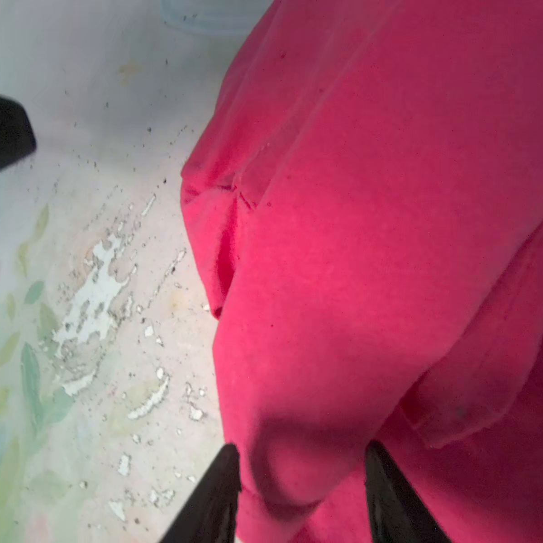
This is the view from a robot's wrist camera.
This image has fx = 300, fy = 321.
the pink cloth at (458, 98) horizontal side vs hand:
right
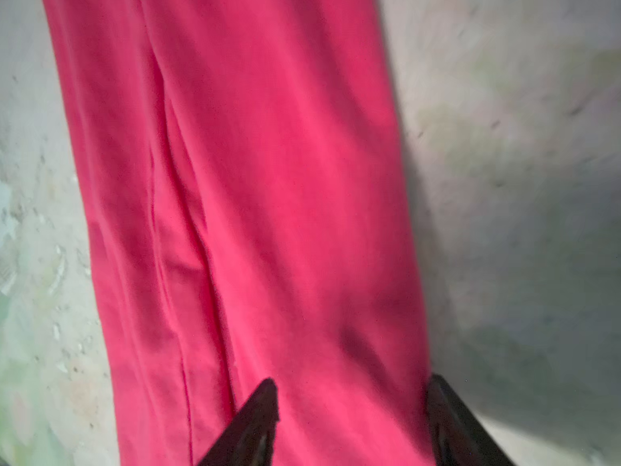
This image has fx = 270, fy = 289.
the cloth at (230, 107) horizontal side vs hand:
left
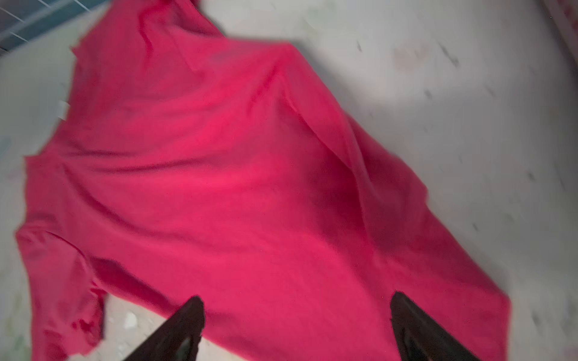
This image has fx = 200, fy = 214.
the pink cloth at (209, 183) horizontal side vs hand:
left
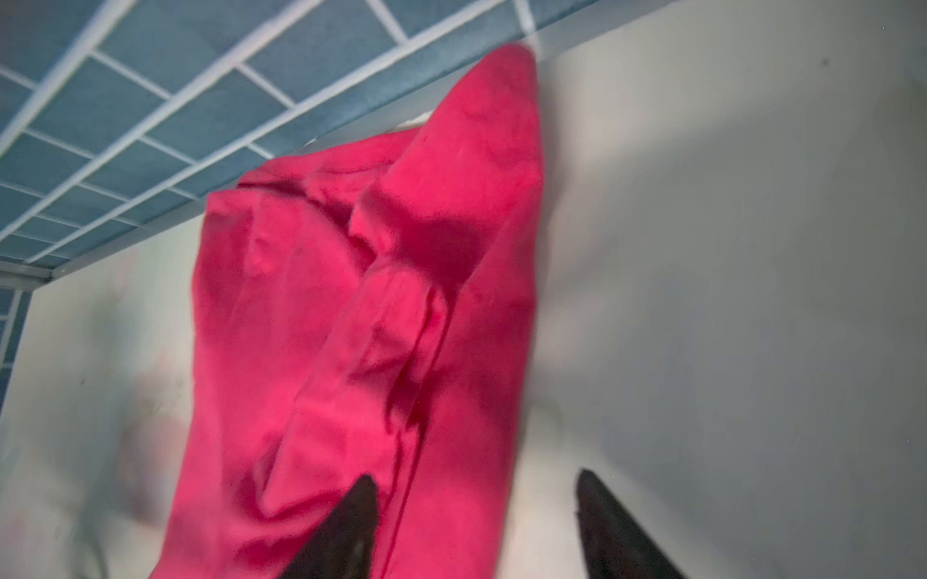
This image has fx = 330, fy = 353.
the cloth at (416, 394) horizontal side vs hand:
left
